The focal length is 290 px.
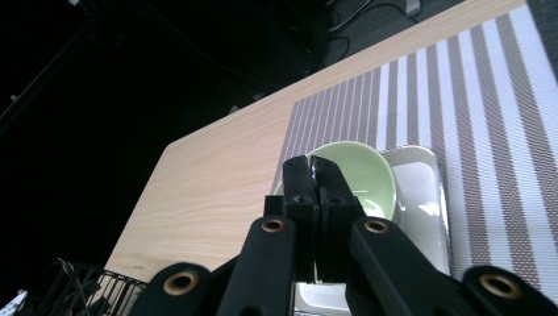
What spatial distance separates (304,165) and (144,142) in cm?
140.0

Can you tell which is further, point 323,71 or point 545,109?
point 323,71

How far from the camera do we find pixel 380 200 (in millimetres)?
253

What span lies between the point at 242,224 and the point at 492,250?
28.6 cm

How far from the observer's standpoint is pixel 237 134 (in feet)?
1.83

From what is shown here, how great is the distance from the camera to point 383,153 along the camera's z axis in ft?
0.92

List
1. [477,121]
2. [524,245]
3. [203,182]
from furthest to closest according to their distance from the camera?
1. [203,182]
2. [477,121]
3. [524,245]

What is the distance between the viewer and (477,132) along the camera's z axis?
0.808ft

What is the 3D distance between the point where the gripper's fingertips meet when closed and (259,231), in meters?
0.05

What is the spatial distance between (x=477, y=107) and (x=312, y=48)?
1.59 meters

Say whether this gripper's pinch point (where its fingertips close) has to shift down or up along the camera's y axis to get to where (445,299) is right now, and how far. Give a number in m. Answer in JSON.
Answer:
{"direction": "down", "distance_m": 0.018}

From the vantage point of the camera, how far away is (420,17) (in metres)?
1.37

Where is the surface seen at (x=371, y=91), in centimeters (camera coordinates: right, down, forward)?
(11.9, -8.5, 36.5)

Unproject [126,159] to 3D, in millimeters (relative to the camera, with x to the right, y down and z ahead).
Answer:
(-681, 10, 1280)

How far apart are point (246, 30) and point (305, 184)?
5.135 ft

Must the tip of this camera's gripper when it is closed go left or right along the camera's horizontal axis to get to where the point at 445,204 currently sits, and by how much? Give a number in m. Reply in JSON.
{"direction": "right", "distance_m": 0.119}

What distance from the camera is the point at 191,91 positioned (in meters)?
1.58

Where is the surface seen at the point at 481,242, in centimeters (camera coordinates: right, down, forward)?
(14.5, 6.1, 20.3)

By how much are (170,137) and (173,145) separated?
700 millimetres

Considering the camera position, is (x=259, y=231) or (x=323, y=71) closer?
(x=259, y=231)

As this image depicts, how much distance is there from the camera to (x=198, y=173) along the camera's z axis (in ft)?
1.93

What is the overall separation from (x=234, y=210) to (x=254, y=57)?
1331mm

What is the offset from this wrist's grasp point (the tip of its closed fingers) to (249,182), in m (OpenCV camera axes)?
(-0.054, 0.032, 0.333)

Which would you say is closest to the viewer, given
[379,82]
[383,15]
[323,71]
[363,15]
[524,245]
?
[524,245]

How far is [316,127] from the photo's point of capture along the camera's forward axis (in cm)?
40.4

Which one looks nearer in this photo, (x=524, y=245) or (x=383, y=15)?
(x=524, y=245)

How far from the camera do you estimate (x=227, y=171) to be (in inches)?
20.14
